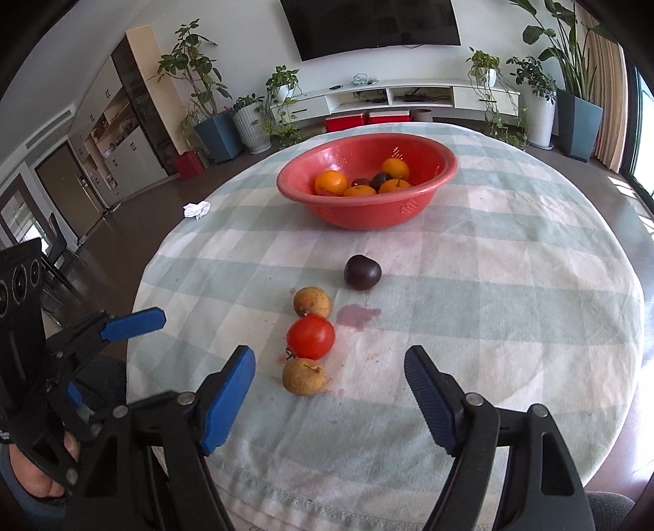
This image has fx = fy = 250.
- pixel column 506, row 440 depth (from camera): 5.6 centimetres
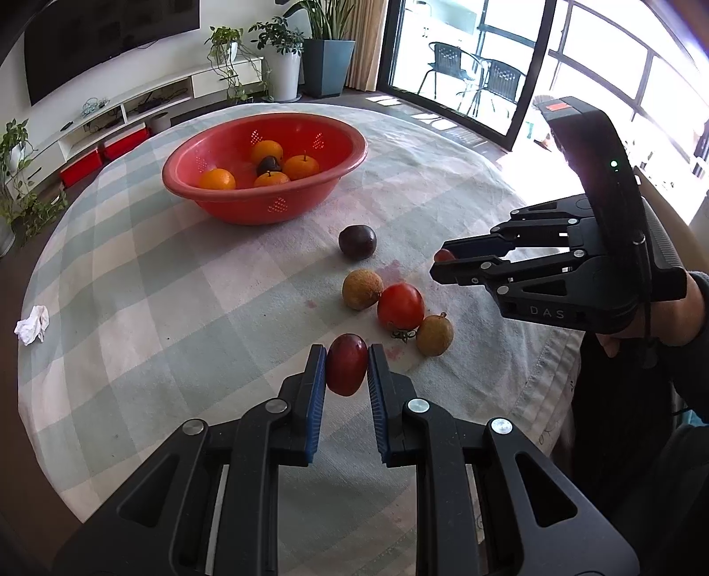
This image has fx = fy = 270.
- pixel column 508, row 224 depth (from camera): 17.8 centimetres
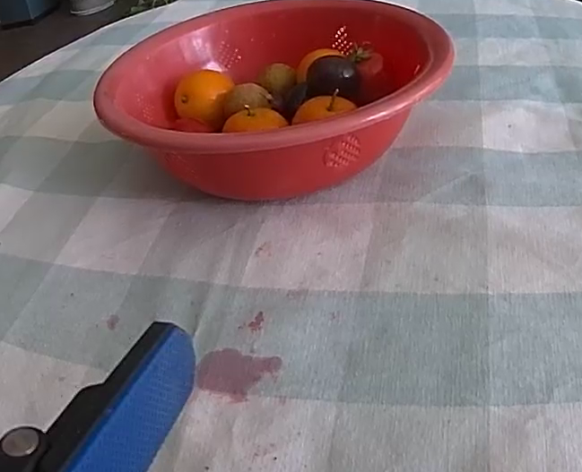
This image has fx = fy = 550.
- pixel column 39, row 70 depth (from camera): 48.8 centimetres
